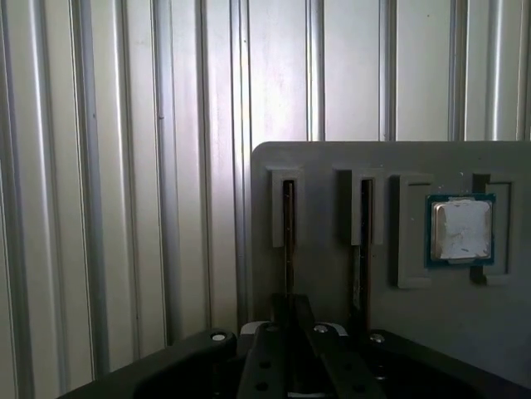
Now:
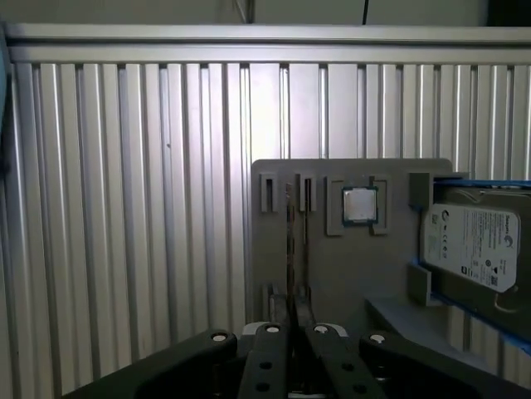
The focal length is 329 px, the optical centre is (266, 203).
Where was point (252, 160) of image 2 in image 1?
[253, 142]
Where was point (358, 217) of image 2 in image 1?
[459, 254]
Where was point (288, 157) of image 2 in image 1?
[320, 138]
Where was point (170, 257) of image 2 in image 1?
[98, 326]
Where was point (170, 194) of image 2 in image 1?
[96, 209]
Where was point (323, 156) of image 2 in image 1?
[385, 136]
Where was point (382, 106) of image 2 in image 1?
[494, 45]
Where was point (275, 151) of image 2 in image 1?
[296, 127]
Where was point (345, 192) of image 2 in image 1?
[435, 205]
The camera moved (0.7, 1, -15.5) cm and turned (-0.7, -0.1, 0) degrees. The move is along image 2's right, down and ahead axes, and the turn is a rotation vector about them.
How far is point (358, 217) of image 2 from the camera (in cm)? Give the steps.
In image 1: (459, 254)
Lens distortion: small
Without the rotation = (459, 254) rotated by (0.7, 0.1, 0) degrees = (459, 250)
Disparity in x = 459 - 358 = 101 px
Pixels from centre = 459 - 266 = 193 px
Depth = (focal length * move right - pixels from centre * move ahead) / disparity = (329 * 0.7 - 193 * (-15.5)) / 101 = (230.3 - (-2991.5)) / 101 = 3221.8 / 101 = 31.9 cm
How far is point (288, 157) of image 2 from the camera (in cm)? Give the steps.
In image 1: (320, 138)
Lens distortion: small
Without the rotation = (320, 138) rotated by (0.7, 0.1, 0) degrees = (321, 134)
Disparity in x = 321 - 288 = 33 px
Pixels from centre = 321 - 266 = 55 px
Depth = (focal length * move right - pixels from centre * move ahead) / disparity = (329 * 0.7 - 55 * (-15.5)) / 33 = (230.3 - (-852.5)) / 33 = 1082.8 / 33 = 32.8 cm
